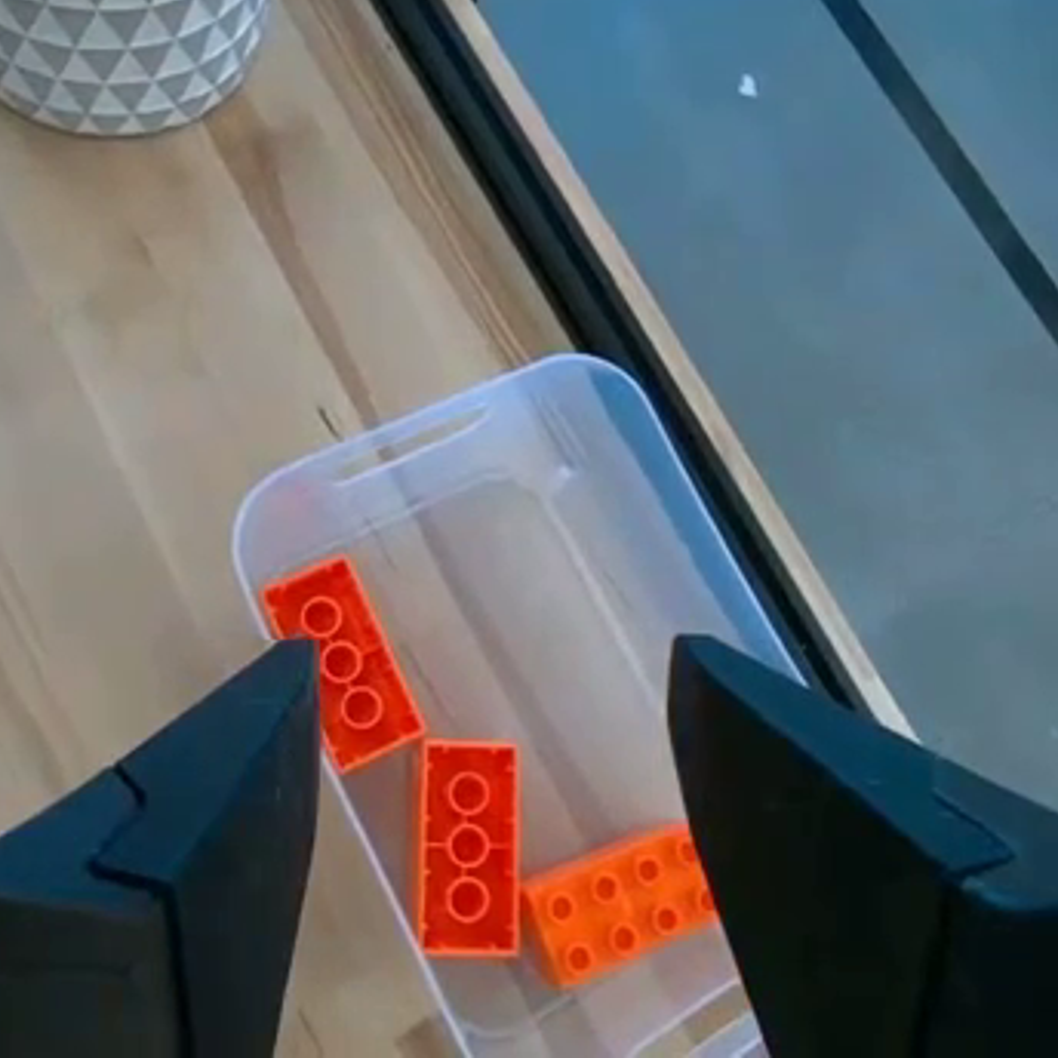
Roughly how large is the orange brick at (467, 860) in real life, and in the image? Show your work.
Real size: about 6.7 cm
Edge pixels: (467, 742), (467, 954)
Apparent size = 954 - 742 = 212 px
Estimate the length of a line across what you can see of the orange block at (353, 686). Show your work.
Real size: about 6.6 cm
Edge pixels: (302, 573), (383, 753)
Apparent size = sqrt((383 - 302)^2 + (753 - 573)^2) = 197 px
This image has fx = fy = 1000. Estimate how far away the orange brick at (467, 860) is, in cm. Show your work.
Distance from the camera = focal length * real size / apparent size = 1000 * 6.7 / 212 = 31.6 cm
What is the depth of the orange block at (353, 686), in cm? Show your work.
Distance from the camera = focal length * real size / apparent size = 1000 * 6.6 / 197 = 33.5 cm
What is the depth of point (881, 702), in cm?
38.4
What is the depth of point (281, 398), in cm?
38.8
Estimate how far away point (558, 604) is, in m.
0.382
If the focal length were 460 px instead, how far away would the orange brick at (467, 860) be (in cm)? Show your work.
Distance from the camera = focal length * real size / apparent size = 460 * 6.7 / 212 = 14.5 cm
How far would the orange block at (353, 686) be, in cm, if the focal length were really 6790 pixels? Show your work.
Distance from the camera = focal length * real size / apparent size = 6790 * 6.6 / 197 = 227.5 cm
